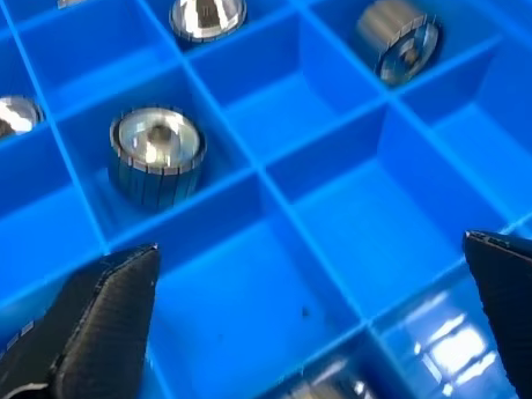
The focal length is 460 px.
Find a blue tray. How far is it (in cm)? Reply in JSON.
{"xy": [313, 250], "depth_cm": 13.2}
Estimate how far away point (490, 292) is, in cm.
9.4
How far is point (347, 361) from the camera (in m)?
0.12
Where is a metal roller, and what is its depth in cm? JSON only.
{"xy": [396, 42], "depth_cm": 17.1}
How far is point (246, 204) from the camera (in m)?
0.15
